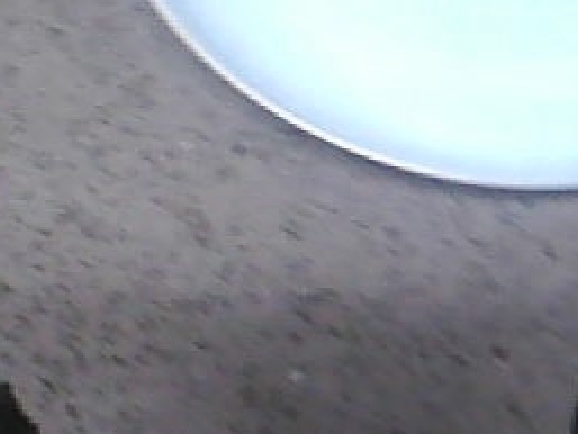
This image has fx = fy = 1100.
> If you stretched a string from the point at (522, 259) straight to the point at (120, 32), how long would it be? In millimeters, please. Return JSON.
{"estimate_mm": 107}
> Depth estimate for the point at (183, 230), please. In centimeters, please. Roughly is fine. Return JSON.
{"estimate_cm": 24}
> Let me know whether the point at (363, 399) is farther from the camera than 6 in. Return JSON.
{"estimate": true}
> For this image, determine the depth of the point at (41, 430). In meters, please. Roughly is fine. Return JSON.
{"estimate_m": 0.22}
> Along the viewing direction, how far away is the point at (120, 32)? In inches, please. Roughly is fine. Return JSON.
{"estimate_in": 10}
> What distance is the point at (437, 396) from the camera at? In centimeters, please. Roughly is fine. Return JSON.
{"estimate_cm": 22}
